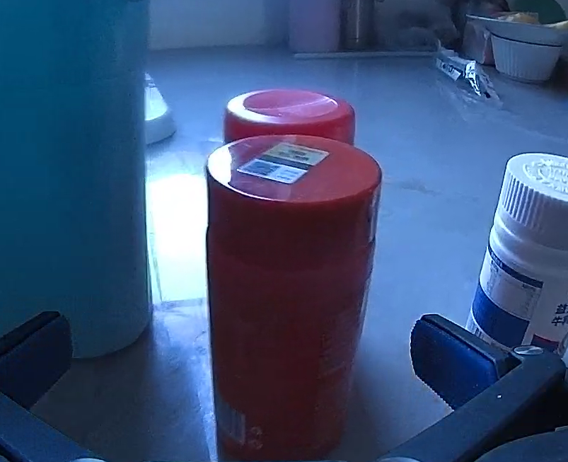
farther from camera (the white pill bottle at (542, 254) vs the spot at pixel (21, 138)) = The white pill bottle at (542, 254).
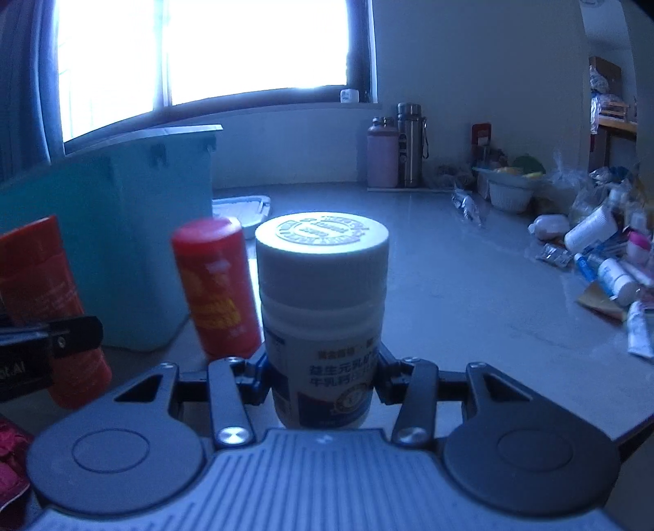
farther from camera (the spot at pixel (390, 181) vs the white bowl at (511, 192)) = The spot at pixel (390, 181).
